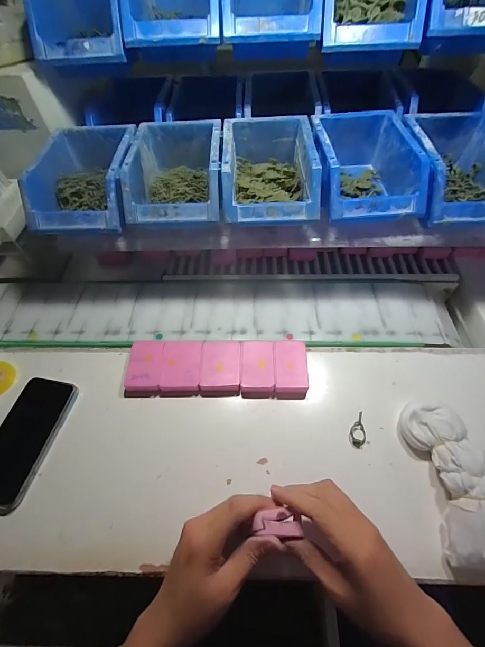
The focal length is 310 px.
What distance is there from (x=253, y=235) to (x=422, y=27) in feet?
1.08

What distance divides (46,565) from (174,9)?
760 millimetres

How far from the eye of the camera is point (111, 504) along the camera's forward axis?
346 mm

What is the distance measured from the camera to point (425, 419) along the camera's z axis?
1.167 feet

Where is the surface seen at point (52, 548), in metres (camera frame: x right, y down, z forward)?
(-0.199, 0.236, 0.323)

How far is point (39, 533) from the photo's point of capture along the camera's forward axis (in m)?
0.33

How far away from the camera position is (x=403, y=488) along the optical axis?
13.46 inches

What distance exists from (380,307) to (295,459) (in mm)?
260

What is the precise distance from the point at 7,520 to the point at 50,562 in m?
0.07

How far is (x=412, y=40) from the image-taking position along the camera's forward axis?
0.39 meters

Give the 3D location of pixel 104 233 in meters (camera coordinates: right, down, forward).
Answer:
(-0.181, -0.118, 0.406)

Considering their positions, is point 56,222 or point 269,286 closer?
point 56,222

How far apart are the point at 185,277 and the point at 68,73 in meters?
0.33

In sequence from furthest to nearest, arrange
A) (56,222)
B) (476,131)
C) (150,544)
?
(476,131) → (56,222) → (150,544)

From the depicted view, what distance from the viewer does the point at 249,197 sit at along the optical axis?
0.43 metres

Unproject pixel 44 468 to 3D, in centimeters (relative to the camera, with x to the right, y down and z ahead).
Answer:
(-23.4, 17.1, 36.6)

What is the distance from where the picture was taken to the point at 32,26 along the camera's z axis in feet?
1.29

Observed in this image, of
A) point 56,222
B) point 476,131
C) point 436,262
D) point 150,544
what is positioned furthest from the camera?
point 436,262

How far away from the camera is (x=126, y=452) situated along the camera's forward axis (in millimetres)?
374

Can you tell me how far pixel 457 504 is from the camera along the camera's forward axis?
0.986 ft

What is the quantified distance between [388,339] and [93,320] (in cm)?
43.7

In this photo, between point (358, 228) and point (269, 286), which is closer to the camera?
point (358, 228)

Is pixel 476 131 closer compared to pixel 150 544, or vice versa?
pixel 150 544
